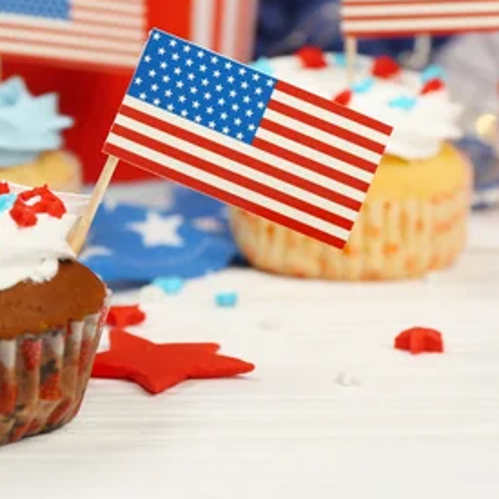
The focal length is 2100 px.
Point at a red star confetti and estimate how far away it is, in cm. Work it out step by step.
Location: (164, 362)
Edges: (97, 360), (254, 367)
Size in pixels = √((254 − 97)² + (367 − 360)²) = 157 px
Real size ≈ 3.5 cm
Distance = focal length × real size ÷ size in pixels = 2100 × 3.5 ÷ 157 = 46.8 cm
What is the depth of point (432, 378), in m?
0.463
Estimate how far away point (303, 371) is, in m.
0.468
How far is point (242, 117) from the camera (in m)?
0.453
